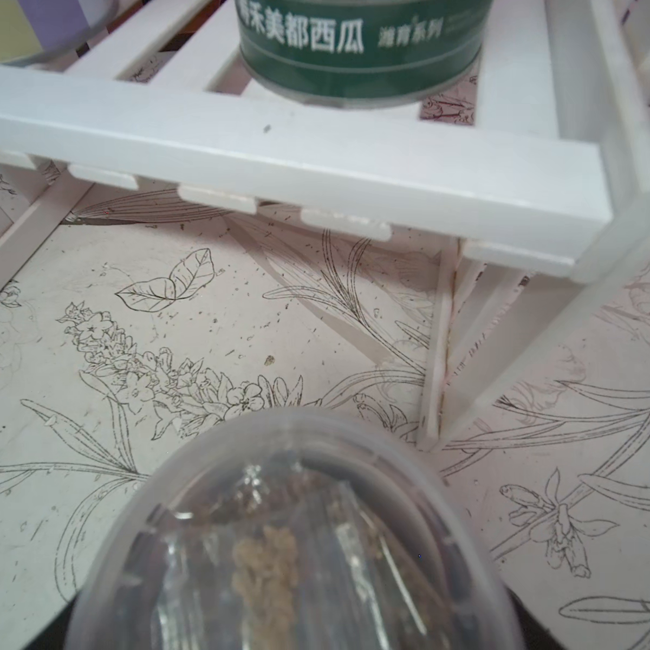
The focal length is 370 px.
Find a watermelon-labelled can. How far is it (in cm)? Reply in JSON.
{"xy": [335, 52], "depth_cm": 8.8}
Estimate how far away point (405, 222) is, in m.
0.07
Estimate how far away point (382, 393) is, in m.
0.19
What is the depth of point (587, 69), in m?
0.08
